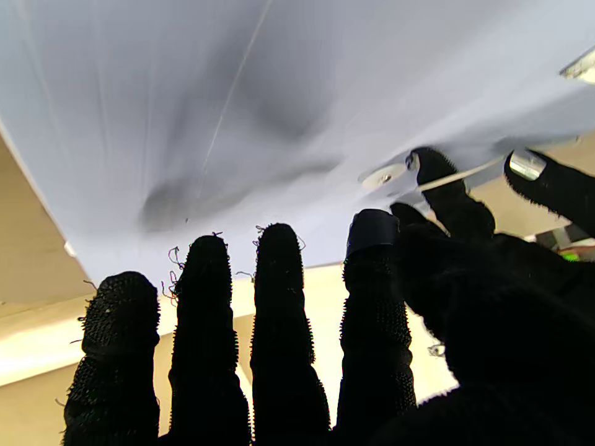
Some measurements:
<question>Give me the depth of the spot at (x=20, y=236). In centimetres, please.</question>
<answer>19.9 centimetres.</answer>
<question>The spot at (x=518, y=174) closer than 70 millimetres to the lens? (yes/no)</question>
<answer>no</answer>
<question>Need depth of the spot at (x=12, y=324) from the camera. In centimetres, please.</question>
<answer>The camera is 39.2 centimetres from the spot at (x=12, y=324).</answer>
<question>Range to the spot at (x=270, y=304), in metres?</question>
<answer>Looks like 0.118 metres.</answer>
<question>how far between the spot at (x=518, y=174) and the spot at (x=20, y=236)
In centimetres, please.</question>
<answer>approx 28.1 centimetres</answer>
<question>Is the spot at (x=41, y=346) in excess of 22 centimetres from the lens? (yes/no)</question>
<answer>yes</answer>
